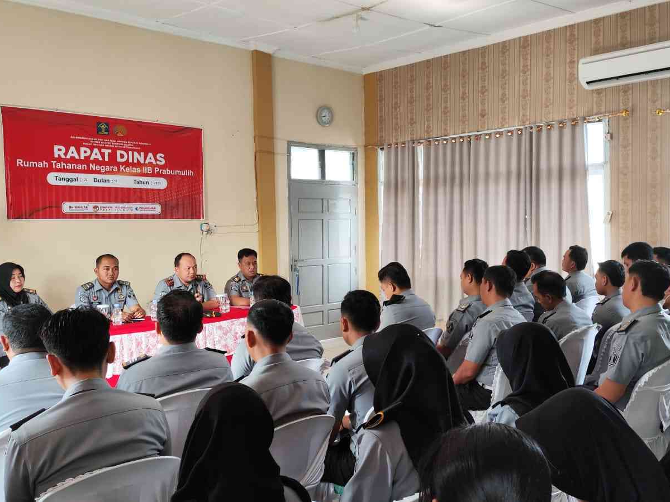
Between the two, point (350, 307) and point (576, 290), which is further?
point (576, 290)

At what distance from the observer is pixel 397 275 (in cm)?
393

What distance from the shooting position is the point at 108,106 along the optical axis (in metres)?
5.63

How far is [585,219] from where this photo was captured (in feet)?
18.8

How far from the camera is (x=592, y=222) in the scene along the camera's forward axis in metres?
5.82

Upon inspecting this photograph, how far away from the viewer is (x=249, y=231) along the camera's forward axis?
6626 mm

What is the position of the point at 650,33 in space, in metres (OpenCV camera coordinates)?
(2.71, -1.87, 5.22)

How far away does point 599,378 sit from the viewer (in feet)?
10.5

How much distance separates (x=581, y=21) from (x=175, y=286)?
441 cm

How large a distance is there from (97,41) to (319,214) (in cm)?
296

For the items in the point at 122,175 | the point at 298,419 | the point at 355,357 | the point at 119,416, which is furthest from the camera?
the point at 122,175

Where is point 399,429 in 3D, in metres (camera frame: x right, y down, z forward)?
(0.21, 0.57, 1.94)

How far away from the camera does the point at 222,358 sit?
8.30 ft

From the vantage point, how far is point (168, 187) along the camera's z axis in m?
6.01

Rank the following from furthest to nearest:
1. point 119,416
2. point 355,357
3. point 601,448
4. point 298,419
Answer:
point 355,357 > point 298,419 > point 119,416 > point 601,448

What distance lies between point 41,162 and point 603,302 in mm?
4540

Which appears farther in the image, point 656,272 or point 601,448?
point 656,272

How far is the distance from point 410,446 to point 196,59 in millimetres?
5244

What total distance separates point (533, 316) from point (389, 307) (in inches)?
46.7

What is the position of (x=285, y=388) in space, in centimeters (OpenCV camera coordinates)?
(-17, 47, 213)

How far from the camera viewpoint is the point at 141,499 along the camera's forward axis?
155 centimetres

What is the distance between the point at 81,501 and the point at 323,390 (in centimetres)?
97

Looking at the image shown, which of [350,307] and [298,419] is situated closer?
[298,419]
